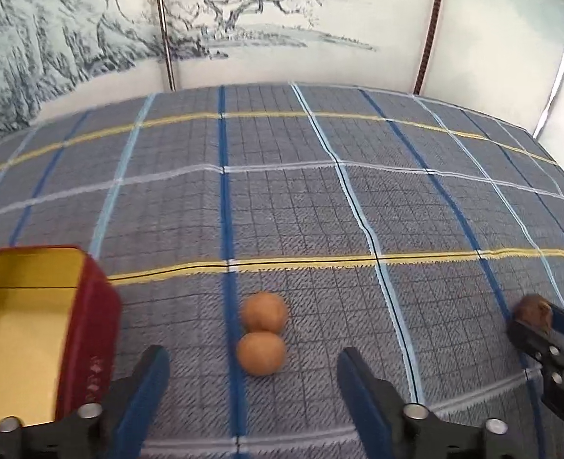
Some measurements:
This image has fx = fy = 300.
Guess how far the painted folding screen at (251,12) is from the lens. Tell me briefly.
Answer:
Estimated at 42.3cm.
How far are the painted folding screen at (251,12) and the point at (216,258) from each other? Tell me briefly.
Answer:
It comes to 45.8cm.
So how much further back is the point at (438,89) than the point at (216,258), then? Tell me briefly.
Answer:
by 34.9cm
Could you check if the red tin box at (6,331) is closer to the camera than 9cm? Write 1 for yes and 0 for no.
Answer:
0
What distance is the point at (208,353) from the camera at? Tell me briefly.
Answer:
Looks like 15.1cm.
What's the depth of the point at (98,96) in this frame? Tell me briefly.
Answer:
Its depth is about 45.9cm.
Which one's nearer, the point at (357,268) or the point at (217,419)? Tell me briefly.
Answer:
The point at (217,419), it seems.
